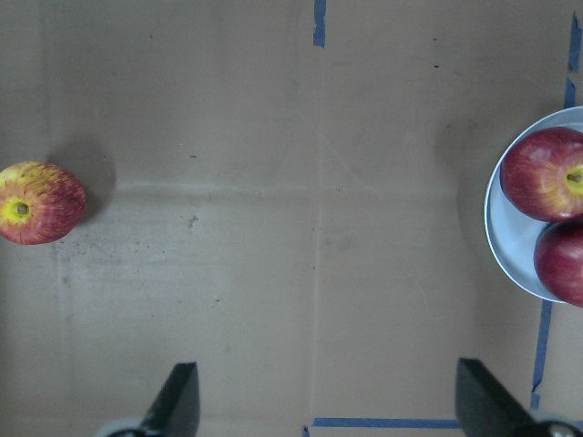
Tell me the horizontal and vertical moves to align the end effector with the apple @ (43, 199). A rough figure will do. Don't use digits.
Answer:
Left by two hundred fourteen millimetres, then up by fifty-two millimetres
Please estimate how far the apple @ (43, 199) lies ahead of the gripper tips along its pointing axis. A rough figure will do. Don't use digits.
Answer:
One hundred eighty-seven millimetres
